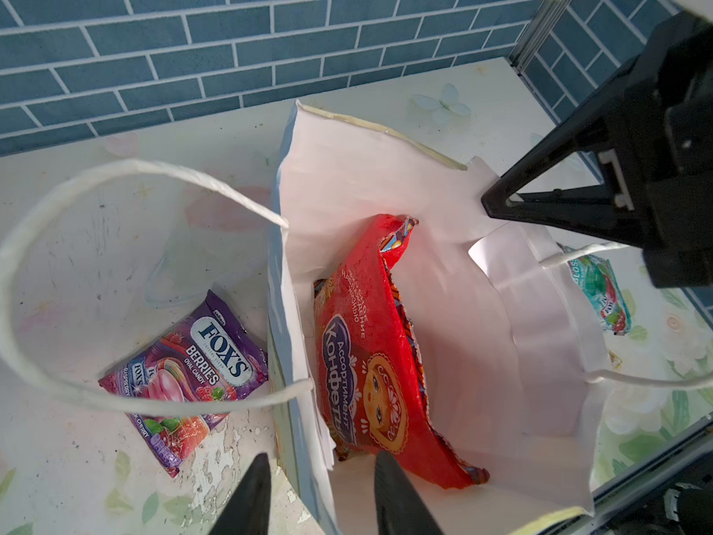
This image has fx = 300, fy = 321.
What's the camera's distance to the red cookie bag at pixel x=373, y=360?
about 23.5 centimeters

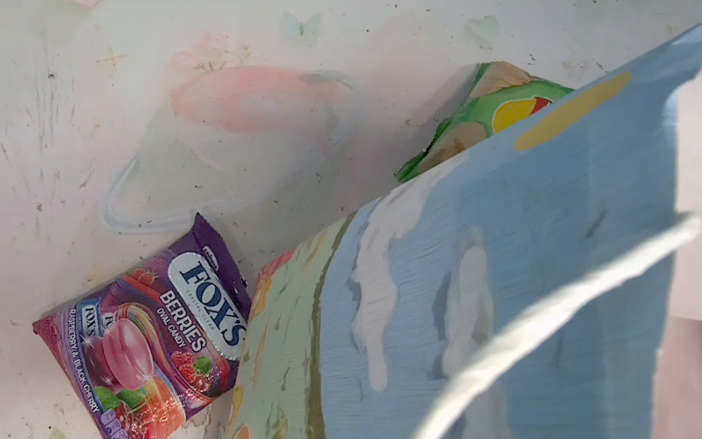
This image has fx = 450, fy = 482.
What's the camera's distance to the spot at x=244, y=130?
about 44.4 centimeters

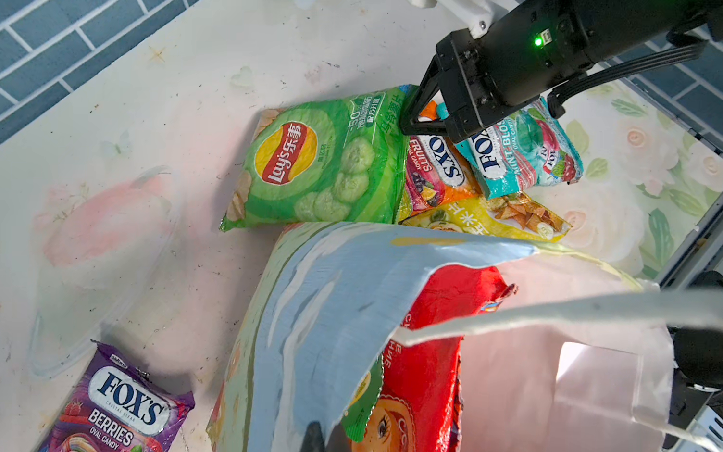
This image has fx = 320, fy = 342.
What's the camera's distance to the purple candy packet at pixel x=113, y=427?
about 29.1 centimeters

